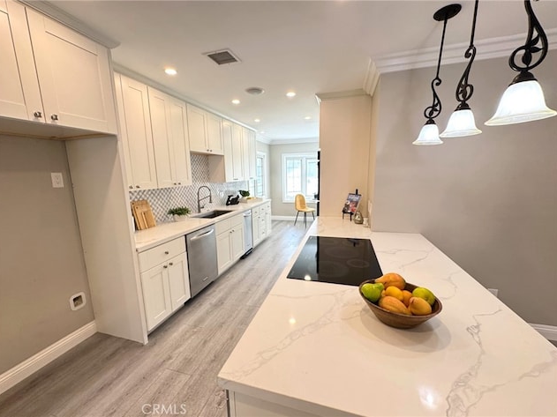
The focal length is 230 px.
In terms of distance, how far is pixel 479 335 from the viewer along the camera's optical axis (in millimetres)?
832

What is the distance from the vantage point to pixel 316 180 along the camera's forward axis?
677cm

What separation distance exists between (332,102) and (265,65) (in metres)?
1.09

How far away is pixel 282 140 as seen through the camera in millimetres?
6722

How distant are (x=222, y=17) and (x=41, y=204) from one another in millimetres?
1975

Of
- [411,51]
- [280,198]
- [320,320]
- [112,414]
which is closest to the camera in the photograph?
[320,320]

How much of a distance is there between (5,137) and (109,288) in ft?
4.54

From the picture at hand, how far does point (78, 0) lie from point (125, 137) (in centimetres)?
102

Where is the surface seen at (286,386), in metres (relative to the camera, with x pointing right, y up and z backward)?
(0.02, -0.51, -0.65)

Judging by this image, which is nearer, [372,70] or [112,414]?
[112,414]

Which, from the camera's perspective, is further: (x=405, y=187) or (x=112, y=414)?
(x=405, y=187)

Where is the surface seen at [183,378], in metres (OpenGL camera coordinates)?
(-0.72, -1.29, -1.70)

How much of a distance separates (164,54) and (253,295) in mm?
2665

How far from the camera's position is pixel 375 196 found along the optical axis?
7.18ft

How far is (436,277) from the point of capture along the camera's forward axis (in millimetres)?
1269

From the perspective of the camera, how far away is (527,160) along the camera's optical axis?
184cm

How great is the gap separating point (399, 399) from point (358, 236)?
153 centimetres

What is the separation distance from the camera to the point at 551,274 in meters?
1.91

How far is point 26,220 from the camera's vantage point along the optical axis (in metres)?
1.70

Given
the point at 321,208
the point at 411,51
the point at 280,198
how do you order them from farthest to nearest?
the point at 280,198 > the point at 321,208 > the point at 411,51

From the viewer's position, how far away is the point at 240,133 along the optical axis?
440cm

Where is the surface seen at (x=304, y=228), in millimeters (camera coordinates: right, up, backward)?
(684, -539, -6020)

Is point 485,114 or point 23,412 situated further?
point 485,114
